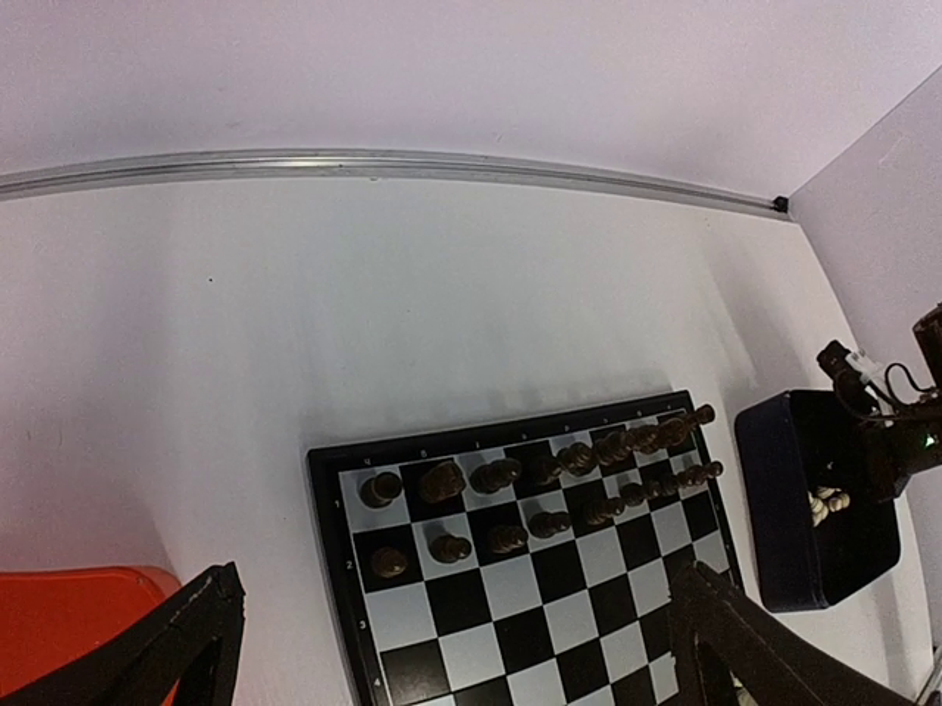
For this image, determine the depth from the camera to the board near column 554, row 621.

9.8 inches

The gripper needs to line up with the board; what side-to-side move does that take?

right: 2.2 inches

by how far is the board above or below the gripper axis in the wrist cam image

down: 6.3 inches

